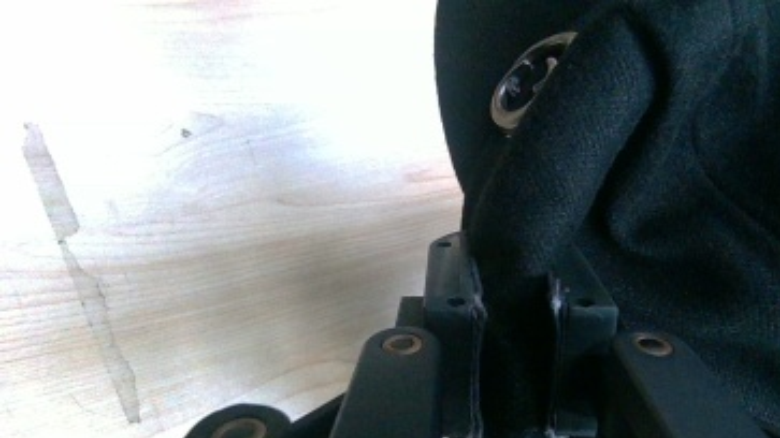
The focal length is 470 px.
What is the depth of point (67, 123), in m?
0.22
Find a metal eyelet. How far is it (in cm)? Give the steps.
Location: (523, 80)
Edges: (496, 121), (552, 37)
Size in the image = √((552 - 496)² + (121 - 37)²) = 101 px
True size ≈ 2.3 cm
Depth = focal length · true size / size in the image = 470 · 2.3 / 101 = 10.7 cm
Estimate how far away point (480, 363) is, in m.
0.09
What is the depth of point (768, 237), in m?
0.10
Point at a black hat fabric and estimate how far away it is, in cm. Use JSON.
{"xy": [703, 155], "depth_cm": 11.2}
